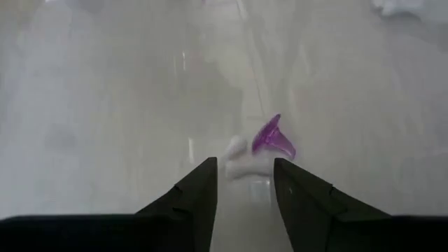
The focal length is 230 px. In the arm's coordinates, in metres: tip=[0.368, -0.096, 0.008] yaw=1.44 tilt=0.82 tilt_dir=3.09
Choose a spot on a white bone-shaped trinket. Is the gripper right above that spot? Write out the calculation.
White bone-shaped trinket: at (239, 166)
Going straight down, the gripper lands at: (247, 173)
Gap right in the image ≈ -0.003 m
Gap up in the image ≈ 0.004 m
Image right, in the arm's axes = (cos(yaw), sin(yaw)) = (cos(1.44), sin(1.44)) = (0.130, 0.991)
Image up, in the arm's axes = (-sin(yaw), cos(yaw)) = (-0.991, 0.130)
Move = gap right × image right + gap up × image up = -0.003 × (0.130, 0.991) + 0.004 × (-0.991, 0.130) = (-0.004, -0.002) m
Target = tip + move = (0.368, -0.096) + (-0.004, -0.002) = (0.364, -0.098) m
Length of the move = √((-0.004)² + (-0.002)²) = 0.004 m
Lined up (within 0.02 m)? 0.004 < 0.02, so yes
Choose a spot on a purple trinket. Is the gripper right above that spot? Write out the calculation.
Purple trinket: at (273, 137)
Going straight down, the gripper lands at: (247, 173)
Gap right in the image ≈ 0.016 m
Gap up in the image ≈ 0.019 m
Image right, in the arm's axes = (cos(yaw), sin(yaw)) = (cos(1.44), sin(1.44)) = (0.130, 0.991)
Image up, in the arm's axes = (-sin(yaw), cos(yaw)) = (-0.991, 0.130)
Move = gap right × image right + gap up × image up = 0.016 × (0.130, 0.991) + 0.019 × (-0.991, 0.130) = (-0.017, 0.018) m
Target = tip + move = (0.368, -0.096) + (-0.017, 0.018) = (0.351, -0.078) m
Length of the move = √((-0.017)² + 0.018²) = 0.025 m
Lined up (within 0.02 m)? 0.025 ≥ 0.02, so no
